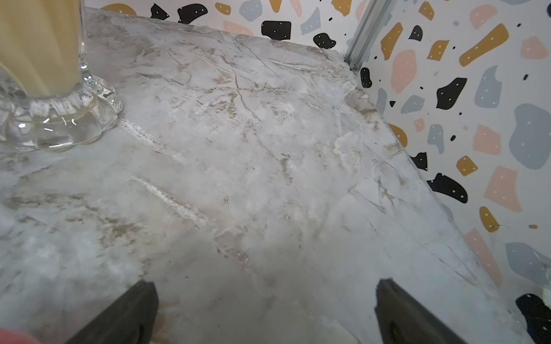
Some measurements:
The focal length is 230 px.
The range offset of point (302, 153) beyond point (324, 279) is seven centimetres.
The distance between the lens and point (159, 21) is thirty-three centimetres.
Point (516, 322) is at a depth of twenty centimetres.
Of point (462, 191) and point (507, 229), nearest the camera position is point (507, 229).
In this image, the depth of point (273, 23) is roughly forty-one centimetres.
